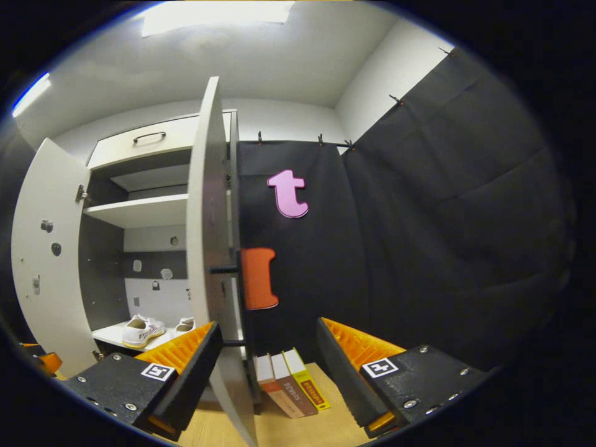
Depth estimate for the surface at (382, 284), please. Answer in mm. The surface at (382, 284) sits about 829 millimetres away.
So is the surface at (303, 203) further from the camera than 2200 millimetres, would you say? no
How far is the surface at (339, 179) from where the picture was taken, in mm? The camera is 1046 millimetres from the surface at (339, 179).
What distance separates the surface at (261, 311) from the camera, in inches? That's 31.4 inches.
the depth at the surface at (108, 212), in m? I'd estimate 0.386 metres.
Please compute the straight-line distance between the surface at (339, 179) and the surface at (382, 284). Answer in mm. Roughly 647 millimetres.
